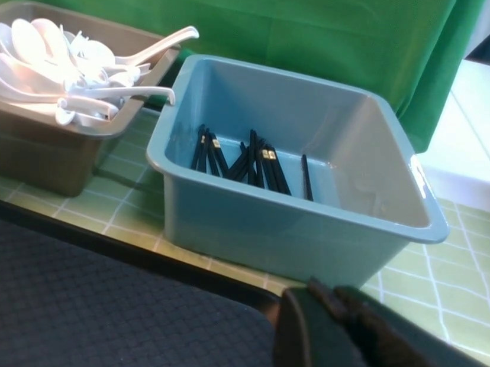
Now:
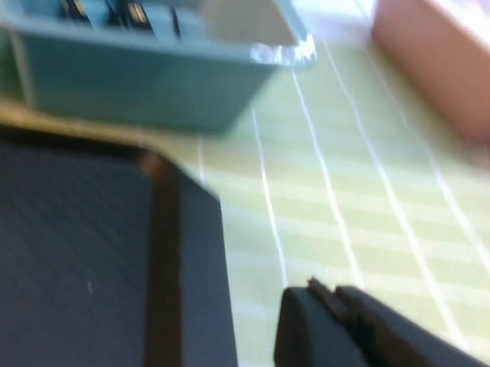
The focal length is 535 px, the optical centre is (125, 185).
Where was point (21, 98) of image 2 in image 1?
[161, 229]
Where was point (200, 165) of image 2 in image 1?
hidden
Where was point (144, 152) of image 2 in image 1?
[269, 296]
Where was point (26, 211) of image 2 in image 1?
[160, 338]
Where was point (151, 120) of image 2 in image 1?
[277, 266]
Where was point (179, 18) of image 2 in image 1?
[309, 164]
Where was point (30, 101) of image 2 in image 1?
[169, 234]
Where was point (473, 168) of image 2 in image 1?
out of view
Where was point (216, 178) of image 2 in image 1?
hidden
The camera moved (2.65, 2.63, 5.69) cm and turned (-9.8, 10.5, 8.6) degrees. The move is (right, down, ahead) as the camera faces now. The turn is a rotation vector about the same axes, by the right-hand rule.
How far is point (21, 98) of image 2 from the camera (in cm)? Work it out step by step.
Same point in image 1: (161, 229)
Lens distortion: small
With the camera's turn undone = (161, 229) rotated by (9.8, -10.5, -8.6) degrees = (62, 139)
Parallax in x = 62 - 21 = 41 px
Pixels from centre = 62 - 125 = -63 px
Depth = (focal length × move right - pixels from centre × move ahead) / parallax = (535 × 2.65 - (-63) × 5.69) / 41 = (1417.75 - (-358.47)) / 41 = 1776.22 / 41 = 43.3 cm
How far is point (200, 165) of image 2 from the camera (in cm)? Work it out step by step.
Same point in image 1: hidden, so can't triangulate
Depth ≈ 40.2 cm
